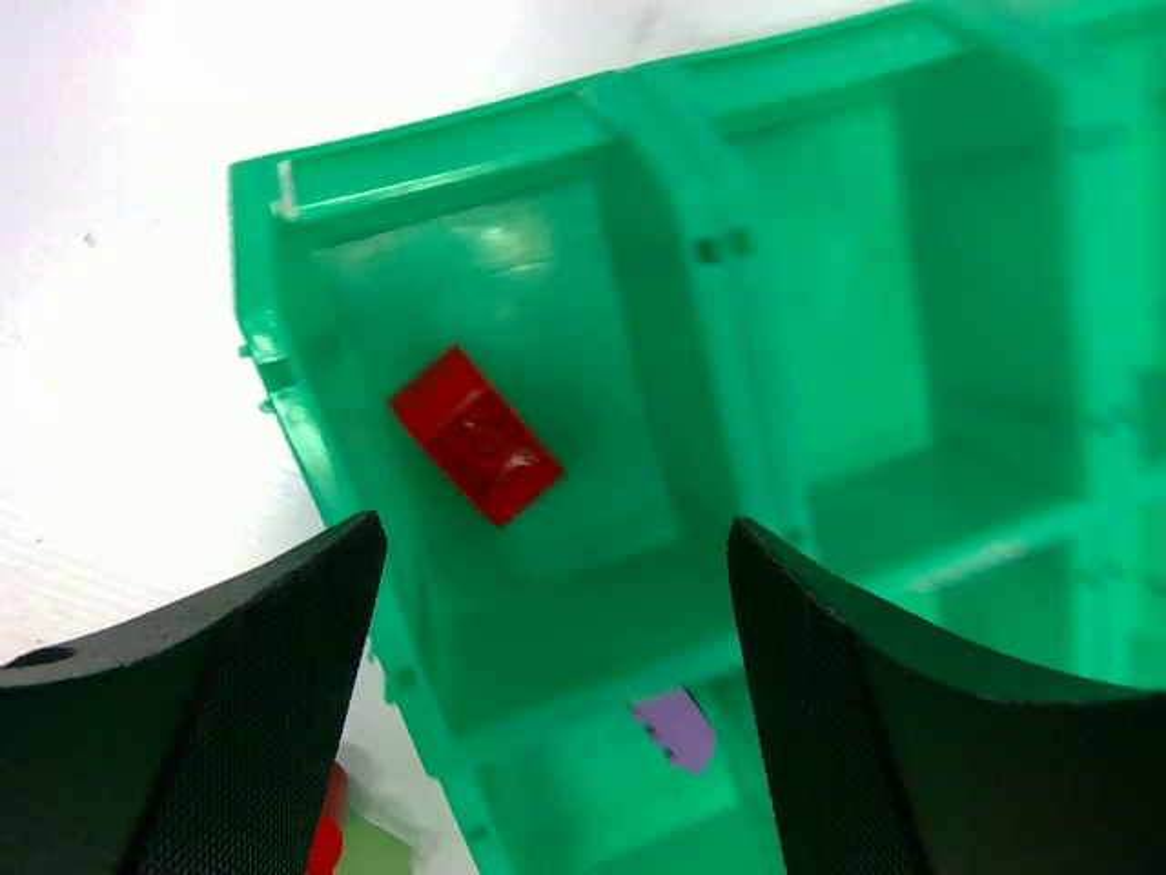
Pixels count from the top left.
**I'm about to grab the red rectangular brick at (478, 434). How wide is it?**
I'd say 3.1 cm.

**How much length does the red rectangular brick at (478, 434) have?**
Looks like 5.8 cm.

